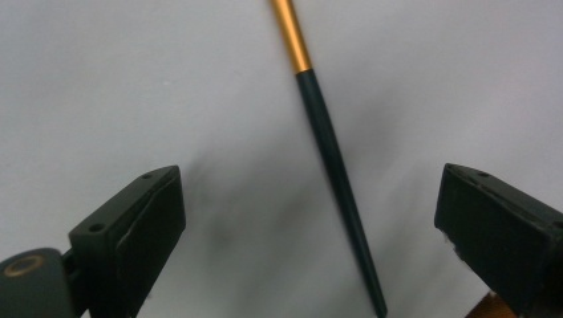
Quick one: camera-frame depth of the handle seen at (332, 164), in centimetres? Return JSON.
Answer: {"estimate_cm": 11.5}
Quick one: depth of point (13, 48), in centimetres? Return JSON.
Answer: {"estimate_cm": 9.9}
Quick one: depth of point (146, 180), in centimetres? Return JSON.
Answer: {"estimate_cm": 8.0}
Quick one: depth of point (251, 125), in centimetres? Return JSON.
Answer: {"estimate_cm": 11.3}
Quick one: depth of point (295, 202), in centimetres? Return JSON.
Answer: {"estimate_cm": 11.8}
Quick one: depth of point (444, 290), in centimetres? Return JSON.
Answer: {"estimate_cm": 13.3}
